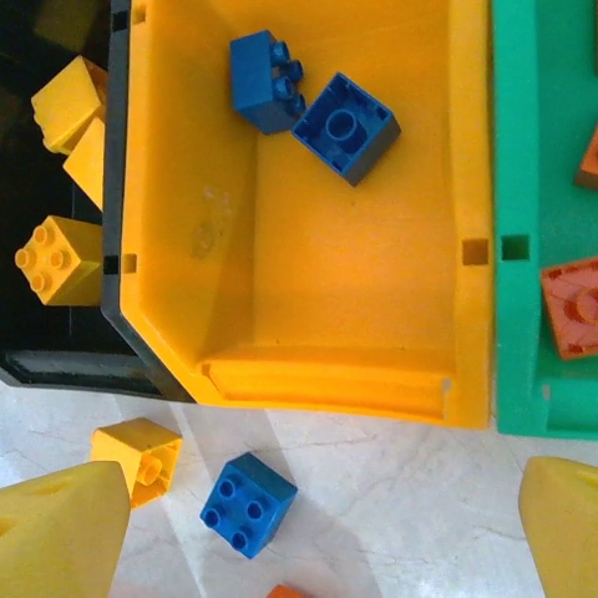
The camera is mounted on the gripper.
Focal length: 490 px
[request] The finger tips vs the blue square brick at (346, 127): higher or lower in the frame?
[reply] In the frame, the finger tips appear lower than the blue square brick at (346, 127).
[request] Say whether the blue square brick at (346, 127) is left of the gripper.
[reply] No.
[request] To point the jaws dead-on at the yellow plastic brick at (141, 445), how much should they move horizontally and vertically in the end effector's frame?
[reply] In the gripper's frame, pointing the fingers straight at the yellow plastic brick at (141, 445) calls for a shift of 8.4 cm left and 9.1 cm down.
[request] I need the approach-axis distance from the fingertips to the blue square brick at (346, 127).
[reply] Around 15.0 cm forward.
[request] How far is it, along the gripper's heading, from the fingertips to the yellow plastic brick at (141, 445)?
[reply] Approx. 10.9 cm.
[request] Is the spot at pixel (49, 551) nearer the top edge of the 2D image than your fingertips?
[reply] No.
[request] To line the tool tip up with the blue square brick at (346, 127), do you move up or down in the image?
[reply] It has to go up to point at the blue square brick at (346, 127).
